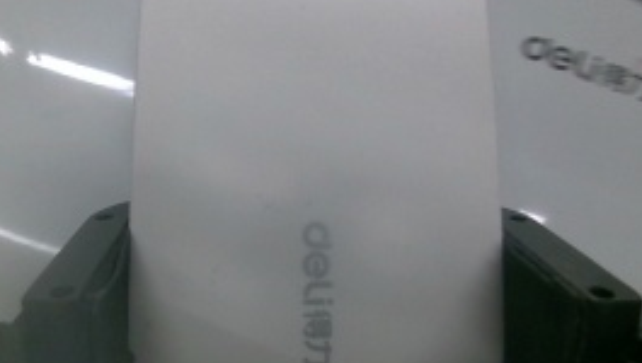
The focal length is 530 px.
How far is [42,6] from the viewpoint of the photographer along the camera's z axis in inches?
4.70

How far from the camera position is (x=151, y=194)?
0.08 meters

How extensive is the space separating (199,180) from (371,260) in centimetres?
3.0

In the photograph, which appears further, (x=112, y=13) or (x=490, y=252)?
(x=112, y=13)

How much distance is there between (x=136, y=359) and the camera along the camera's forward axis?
8.0cm

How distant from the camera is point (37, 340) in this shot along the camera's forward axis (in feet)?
0.21

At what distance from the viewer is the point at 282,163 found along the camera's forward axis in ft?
0.28

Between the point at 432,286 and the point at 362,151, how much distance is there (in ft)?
0.08

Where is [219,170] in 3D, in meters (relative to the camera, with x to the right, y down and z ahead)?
(-0.017, -0.002, 0.084)

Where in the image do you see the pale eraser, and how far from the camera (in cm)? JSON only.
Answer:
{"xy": [313, 233], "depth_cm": 8.4}

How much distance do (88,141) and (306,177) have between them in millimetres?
62

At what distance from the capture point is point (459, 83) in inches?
3.60

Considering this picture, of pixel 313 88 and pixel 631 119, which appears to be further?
pixel 631 119

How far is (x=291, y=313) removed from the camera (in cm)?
8.2

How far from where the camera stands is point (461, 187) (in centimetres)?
8.8

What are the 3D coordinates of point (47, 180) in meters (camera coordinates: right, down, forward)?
(-0.064, 0.000, 0.116)
